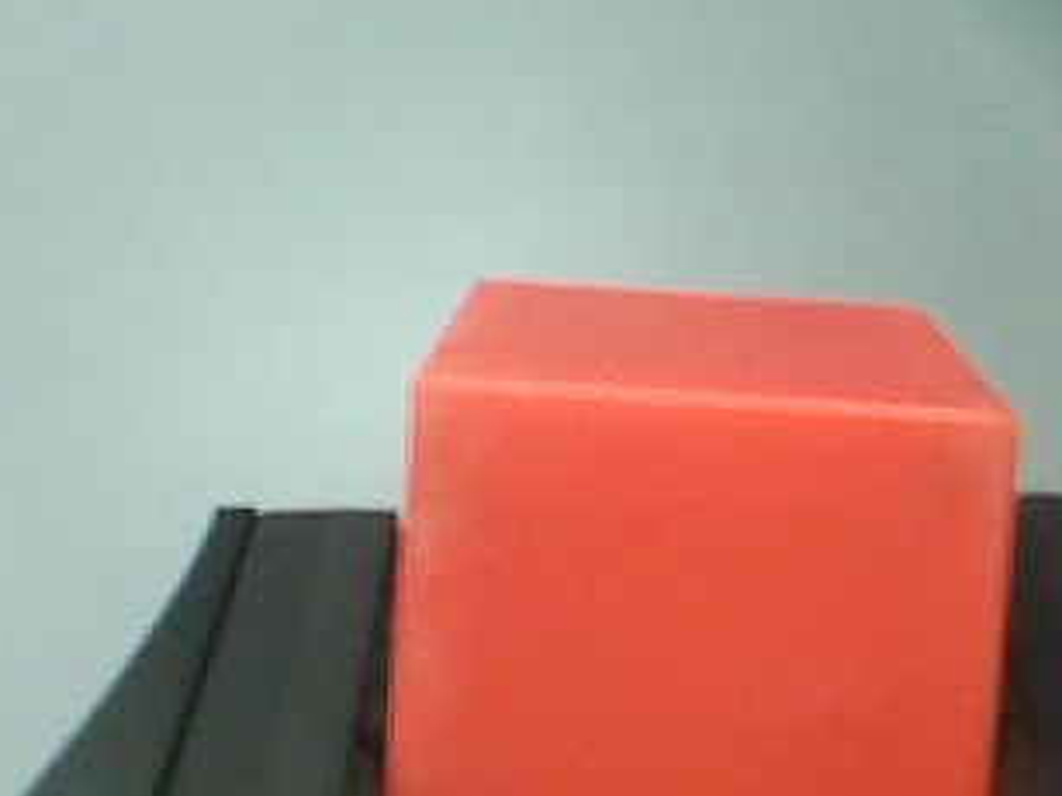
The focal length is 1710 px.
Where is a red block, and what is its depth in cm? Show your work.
Location: (714, 527)
Edge pixels: (398, 617), (1002, 655)
Apparent size = √((1002 − 398)² + (655 − 617)²) = 605 px
Physical size ≈ 3.2 cm
Depth = focal length × physical size / apparent size = 1710 × 3.2 / 605 = 9.0 cm
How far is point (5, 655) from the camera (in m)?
1.170
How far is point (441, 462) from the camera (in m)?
0.096
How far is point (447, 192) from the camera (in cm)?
134.7
